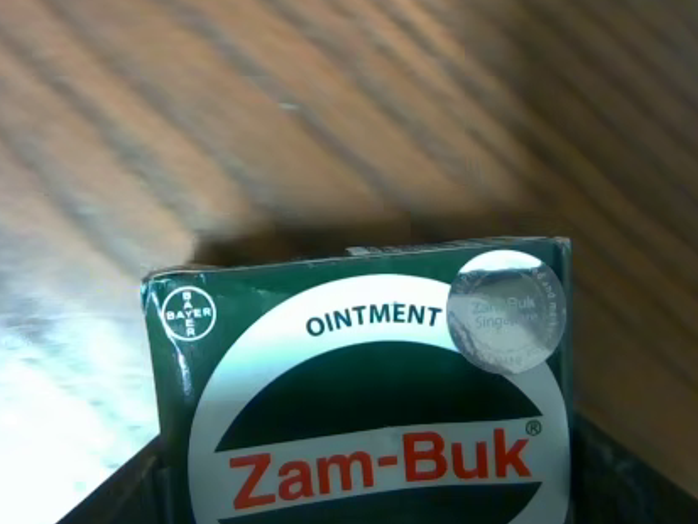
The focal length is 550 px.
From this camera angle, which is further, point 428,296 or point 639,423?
point 639,423

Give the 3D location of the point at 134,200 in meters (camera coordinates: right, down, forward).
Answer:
(-0.038, -0.011, 0.098)

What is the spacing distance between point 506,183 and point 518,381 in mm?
44

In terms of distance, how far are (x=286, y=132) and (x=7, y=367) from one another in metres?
0.065

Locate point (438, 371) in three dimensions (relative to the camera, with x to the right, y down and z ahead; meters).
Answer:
(0.012, 0.015, 0.073)

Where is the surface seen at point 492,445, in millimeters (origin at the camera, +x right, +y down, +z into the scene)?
(19, 25, 73)

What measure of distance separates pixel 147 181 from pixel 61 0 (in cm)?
3.5

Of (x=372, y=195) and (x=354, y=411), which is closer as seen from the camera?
(x=354, y=411)

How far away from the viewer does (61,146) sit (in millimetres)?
97

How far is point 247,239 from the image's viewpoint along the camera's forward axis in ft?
0.329

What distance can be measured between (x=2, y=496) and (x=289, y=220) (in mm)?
72

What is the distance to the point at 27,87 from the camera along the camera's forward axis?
96mm

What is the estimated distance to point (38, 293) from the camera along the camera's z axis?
9.7 cm

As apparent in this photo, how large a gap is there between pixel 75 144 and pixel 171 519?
0.065 metres

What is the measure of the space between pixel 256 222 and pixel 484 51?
0.053m

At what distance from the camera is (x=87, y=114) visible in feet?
0.319

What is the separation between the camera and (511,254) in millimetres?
74

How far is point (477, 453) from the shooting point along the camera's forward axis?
7.3 cm

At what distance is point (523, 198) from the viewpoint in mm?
104

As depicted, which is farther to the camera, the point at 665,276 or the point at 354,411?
the point at 665,276

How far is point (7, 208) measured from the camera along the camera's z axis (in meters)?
0.097
